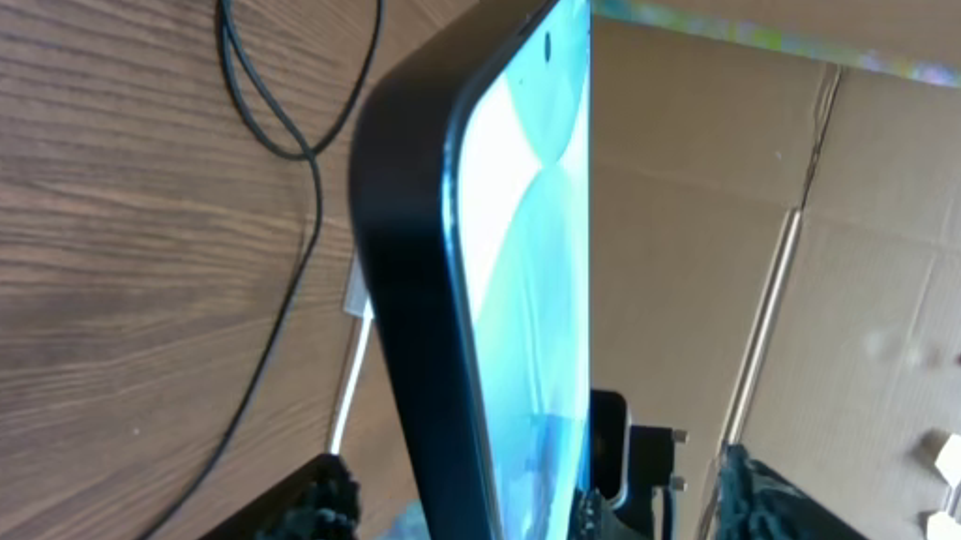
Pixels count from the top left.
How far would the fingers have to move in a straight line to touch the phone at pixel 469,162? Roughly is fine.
Roughly 6 cm
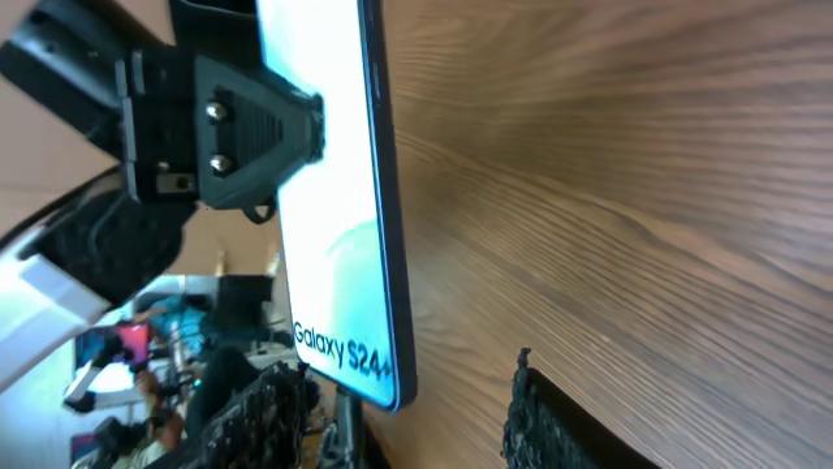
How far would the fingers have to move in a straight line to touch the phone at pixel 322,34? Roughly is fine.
Roughly 10 cm
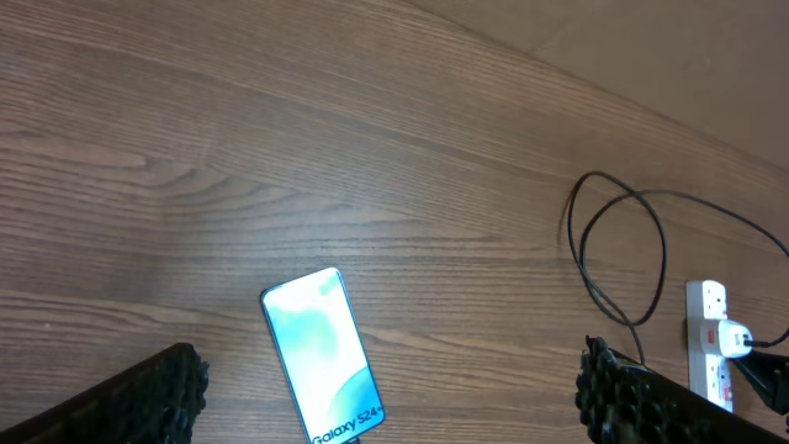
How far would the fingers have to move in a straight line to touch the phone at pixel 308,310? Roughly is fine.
Roughly 29 cm
